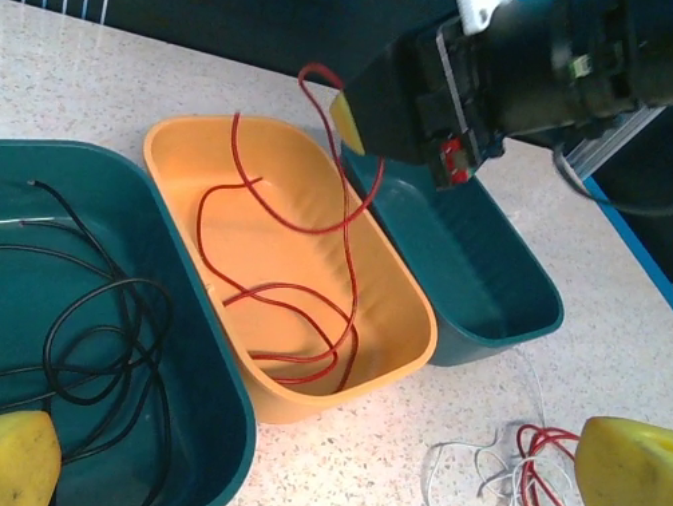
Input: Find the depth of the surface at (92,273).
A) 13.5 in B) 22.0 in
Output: A)
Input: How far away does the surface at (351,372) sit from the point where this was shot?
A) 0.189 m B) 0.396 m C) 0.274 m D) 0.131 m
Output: B)
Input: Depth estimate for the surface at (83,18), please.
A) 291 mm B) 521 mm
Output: B)
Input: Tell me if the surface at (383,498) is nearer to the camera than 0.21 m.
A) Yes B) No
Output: B)
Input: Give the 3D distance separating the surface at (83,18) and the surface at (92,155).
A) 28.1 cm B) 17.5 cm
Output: A)
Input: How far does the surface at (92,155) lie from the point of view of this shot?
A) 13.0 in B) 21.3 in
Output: A)
